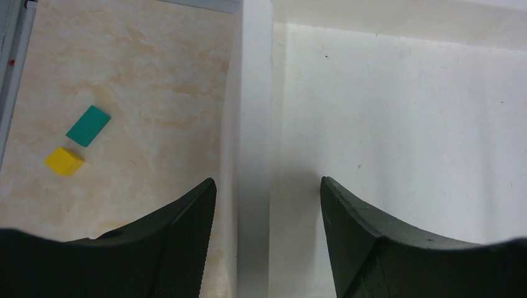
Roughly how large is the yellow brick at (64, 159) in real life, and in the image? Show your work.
Real size ≈ 2.9 cm
Endpoints: (56, 171), (71, 151)
Apparent size = sqrt((71 - 56)^2 + (171 - 151)^2) = 25 px
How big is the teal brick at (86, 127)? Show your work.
Real size ≈ 5.1 cm
Endpoints: (75, 142), (102, 110)
Apparent size = sqrt((102 - 75)^2 + (142 - 110)^2) = 42 px
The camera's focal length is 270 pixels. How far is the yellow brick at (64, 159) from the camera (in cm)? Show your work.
Distance from the camera = focal length * real size / apparent size = 270 * 2.9 / 25 = 31.3 cm
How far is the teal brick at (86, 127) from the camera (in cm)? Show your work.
Distance from the camera = focal length * real size / apparent size = 270 * 5.1 / 42 = 32.8 cm
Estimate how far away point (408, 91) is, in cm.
17.3
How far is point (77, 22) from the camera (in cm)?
36.9
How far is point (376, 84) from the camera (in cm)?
16.9
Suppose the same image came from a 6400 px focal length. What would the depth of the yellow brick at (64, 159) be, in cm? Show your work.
Distance from the camera = focal length * real size / apparent size = 6400 * 2.9 / 25 = 742.4 cm
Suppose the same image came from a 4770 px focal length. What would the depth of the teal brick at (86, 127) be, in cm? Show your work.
Distance from the camera = focal length * real size / apparent size = 4770 * 5.1 / 42 = 579.2 cm
